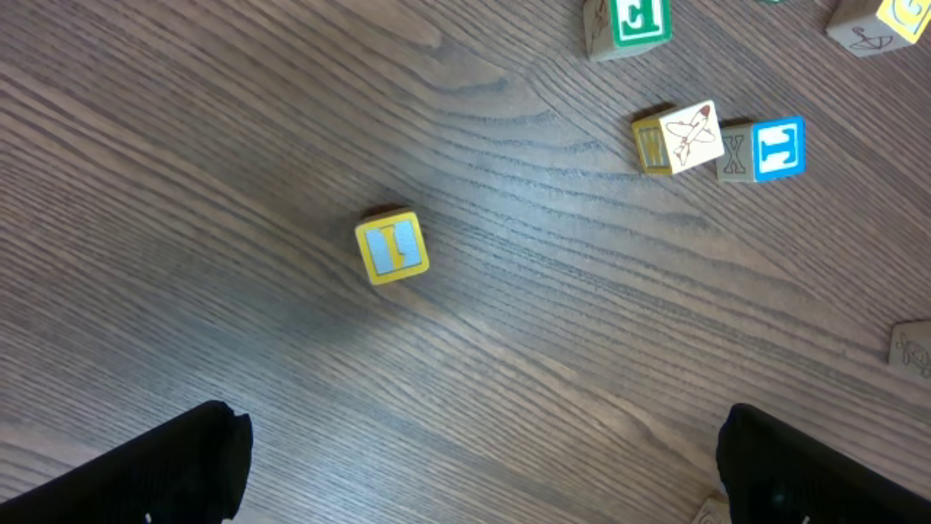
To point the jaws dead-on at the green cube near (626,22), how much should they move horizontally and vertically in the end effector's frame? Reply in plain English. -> For a straight-on approach to the green cube near (626,22), shift the end effector 8 cm right and 8 cm up.
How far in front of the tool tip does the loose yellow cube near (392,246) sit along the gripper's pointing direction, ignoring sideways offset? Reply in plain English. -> The approach-axis offset between the TCP and the loose yellow cube near (392,246) is 13 cm.
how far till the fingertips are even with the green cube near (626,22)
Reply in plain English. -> Ignoring sideways offset, the green cube near (626,22) is ahead of the fingertips along the tool axis by 18 cm.
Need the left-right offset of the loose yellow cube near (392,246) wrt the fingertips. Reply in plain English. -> Seen from the wrist camera, the loose yellow cube near (392,246) is offset from the fingertips by 4 cm left.
